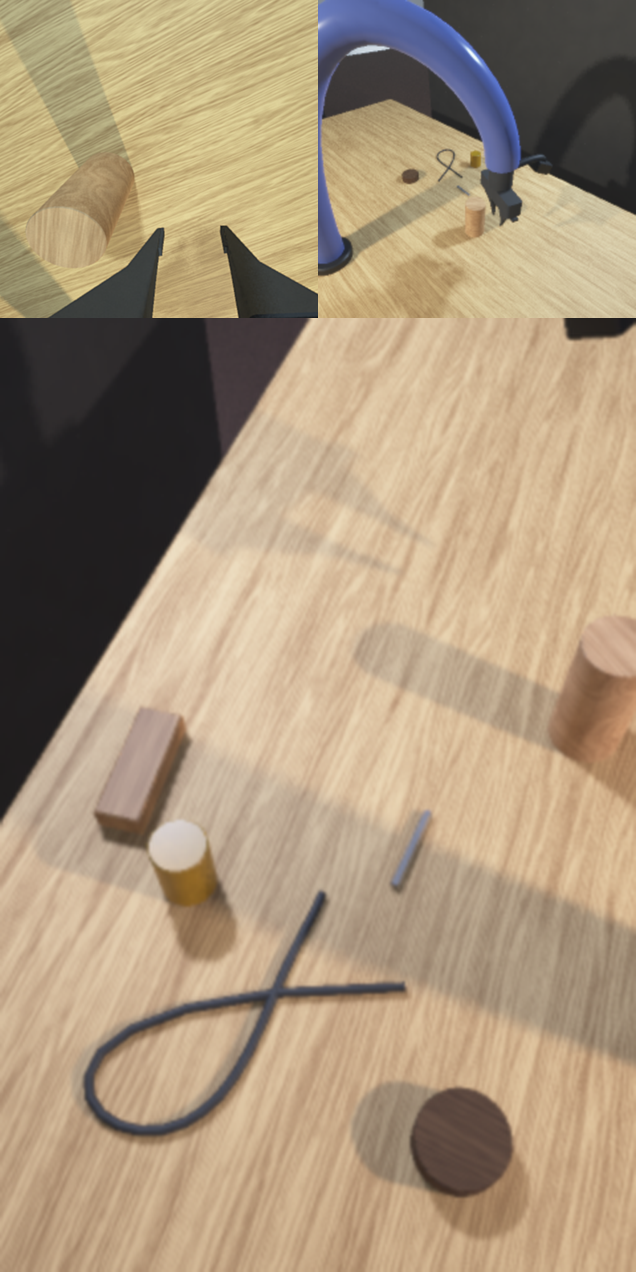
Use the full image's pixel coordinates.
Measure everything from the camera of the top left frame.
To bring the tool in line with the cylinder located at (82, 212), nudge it left.
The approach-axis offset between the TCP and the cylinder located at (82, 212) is 1.4 centimetres.
